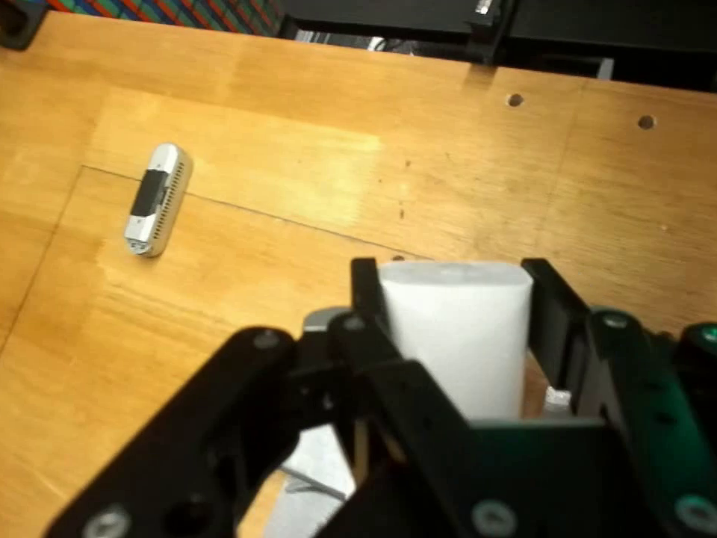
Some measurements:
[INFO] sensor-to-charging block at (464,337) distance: 0.14 metres
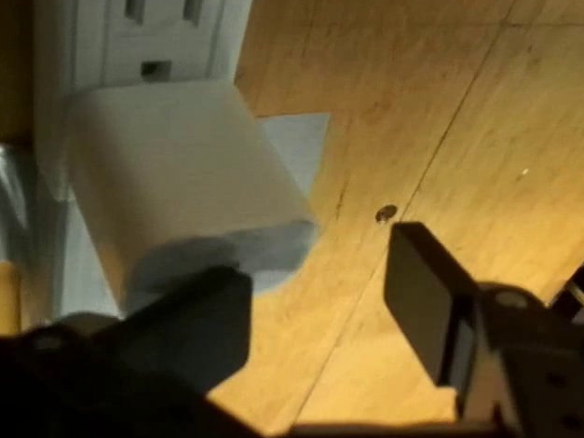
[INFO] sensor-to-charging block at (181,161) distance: 0.14 metres
